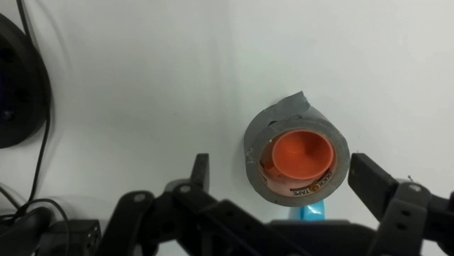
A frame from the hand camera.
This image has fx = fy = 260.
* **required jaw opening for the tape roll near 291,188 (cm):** 11
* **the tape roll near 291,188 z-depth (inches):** 11
